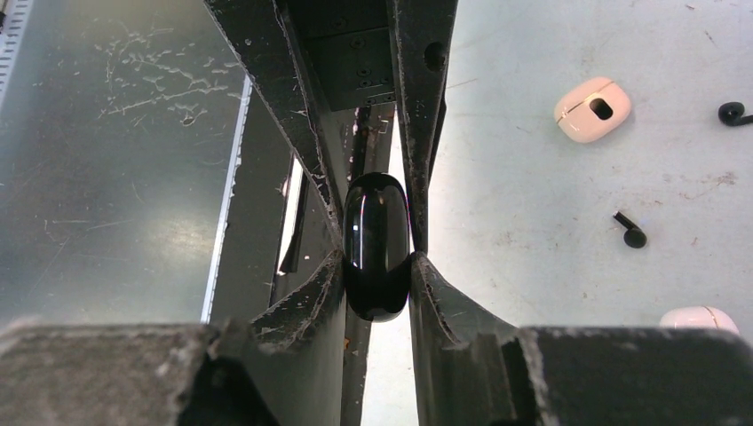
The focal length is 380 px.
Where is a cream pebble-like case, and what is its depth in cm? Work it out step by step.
Pixel: (591, 110)
Opposite edges: (564, 131), (621, 88)
Span in the image = sqrt((621 - 564)^2 + (131 - 88)^2) = 71 px
True span ≈ 5.3 cm
Distance from the camera = focal length * true span / span in the image = 380 * 5.3 / 71 = 28.4 cm
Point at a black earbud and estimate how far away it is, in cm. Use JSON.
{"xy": [733, 108], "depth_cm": 29.4}
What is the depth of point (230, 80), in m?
0.402
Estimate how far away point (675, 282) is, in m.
0.284
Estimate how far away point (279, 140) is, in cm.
37.3
